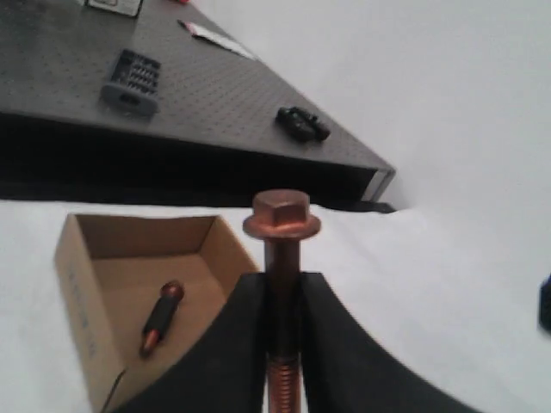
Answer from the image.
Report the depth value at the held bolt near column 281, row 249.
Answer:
10.4 centimeters
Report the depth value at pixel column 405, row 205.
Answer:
86.9 centimeters
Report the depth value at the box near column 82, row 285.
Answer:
30.5 centimeters
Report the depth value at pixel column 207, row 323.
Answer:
37.8 centimeters
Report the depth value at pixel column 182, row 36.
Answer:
101.6 centimeters
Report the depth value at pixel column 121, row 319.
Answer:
34.1 centimeters
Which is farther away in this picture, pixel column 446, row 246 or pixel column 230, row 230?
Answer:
pixel column 446, row 246
